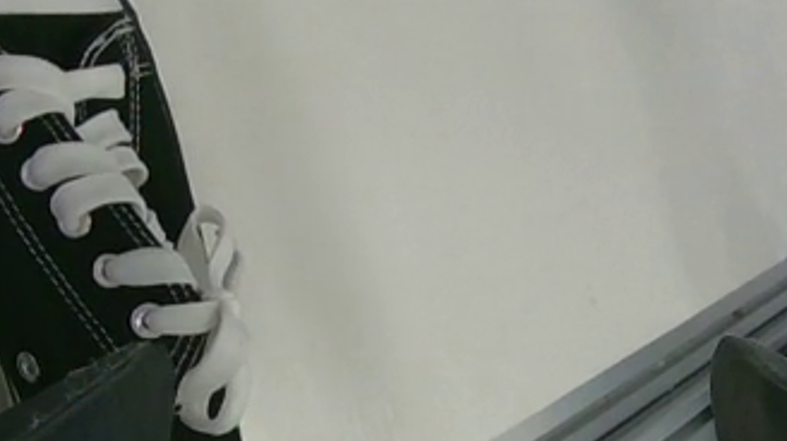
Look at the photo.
### Tell me which way, left or right, the TCP should go for the black shoe at pixel (x=17, y=111).
Left

### Would moving the gripper 20 cm in its pointing direction leave it still before the black shoe at pixel (x=17, y=111)?
No

